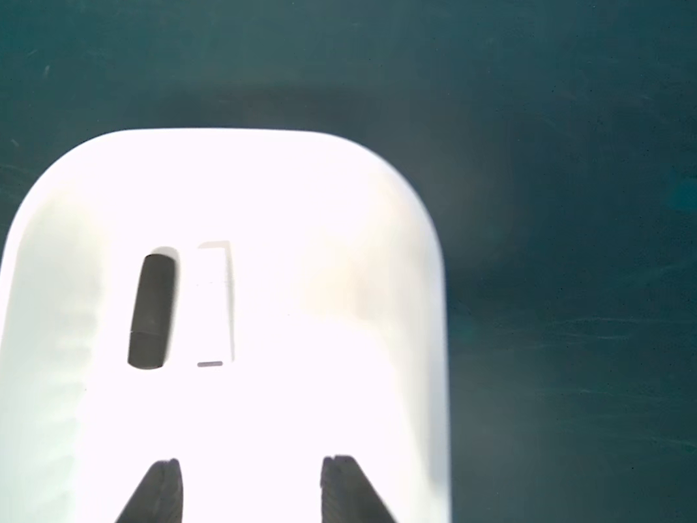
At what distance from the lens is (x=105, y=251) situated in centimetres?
20.0

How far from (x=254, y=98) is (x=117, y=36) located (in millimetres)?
96

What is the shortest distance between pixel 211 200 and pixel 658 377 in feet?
0.700

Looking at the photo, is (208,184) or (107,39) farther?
(107,39)

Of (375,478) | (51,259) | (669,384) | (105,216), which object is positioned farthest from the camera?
(669,384)

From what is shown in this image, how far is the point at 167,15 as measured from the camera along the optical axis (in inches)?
9.64

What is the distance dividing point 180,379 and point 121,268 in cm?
6.2

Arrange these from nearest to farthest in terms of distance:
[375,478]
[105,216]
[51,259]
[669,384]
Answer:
1. [51,259]
2. [105,216]
3. [375,478]
4. [669,384]

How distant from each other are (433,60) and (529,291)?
12.3 centimetres

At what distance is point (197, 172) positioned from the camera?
0.185 m

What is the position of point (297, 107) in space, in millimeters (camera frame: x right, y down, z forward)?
(-30, -80, 242)

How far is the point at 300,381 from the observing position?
0.214m

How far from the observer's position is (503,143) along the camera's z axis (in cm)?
24.9

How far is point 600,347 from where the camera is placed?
9.23 inches

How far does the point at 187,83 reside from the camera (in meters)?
0.238

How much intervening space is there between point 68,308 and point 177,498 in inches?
5.32

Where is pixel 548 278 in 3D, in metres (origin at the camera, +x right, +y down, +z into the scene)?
(0.090, 0.007, 0.238)

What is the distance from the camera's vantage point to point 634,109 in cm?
25.9

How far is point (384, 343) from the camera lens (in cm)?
21.7

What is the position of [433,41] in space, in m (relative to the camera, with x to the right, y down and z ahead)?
(0.043, -0.113, 0.257)

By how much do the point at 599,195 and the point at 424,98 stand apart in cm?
9.4

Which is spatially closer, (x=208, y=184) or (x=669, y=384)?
(x=208, y=184)

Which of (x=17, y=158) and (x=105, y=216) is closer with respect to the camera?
(x=105, y=216)
